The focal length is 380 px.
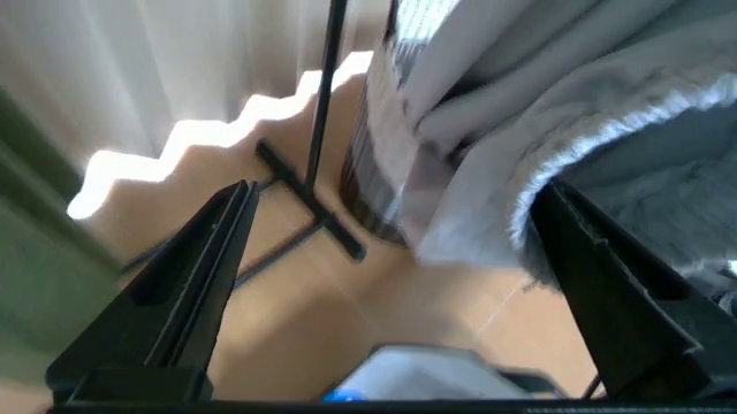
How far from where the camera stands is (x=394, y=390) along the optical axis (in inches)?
19.37

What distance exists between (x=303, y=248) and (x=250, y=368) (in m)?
0.25

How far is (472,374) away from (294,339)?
34.3cm

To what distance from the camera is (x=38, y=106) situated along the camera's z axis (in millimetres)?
553

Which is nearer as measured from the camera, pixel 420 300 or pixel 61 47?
pixel 61 47

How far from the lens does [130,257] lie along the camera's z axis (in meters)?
0.72

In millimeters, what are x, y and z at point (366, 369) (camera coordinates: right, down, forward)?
(1, 211, 483)

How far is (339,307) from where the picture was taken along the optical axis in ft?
2.51

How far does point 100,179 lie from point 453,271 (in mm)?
764

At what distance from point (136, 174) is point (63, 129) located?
18.3cm

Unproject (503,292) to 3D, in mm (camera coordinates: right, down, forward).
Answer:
(325, 203, 883)

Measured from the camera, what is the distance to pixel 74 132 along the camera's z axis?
61.8 centimetres

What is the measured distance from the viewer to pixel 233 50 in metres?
0.71

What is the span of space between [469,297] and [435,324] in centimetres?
11.1

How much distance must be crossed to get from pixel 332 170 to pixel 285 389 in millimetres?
480

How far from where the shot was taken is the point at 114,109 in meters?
0.64

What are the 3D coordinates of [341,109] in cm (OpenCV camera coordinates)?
(-6.4, -25.5, 99.3)

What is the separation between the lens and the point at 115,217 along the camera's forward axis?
746 mm

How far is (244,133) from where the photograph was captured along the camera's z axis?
2.944 feet

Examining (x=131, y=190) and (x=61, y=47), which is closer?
(x=61, y=47)

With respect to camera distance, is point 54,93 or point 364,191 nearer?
point 54,93
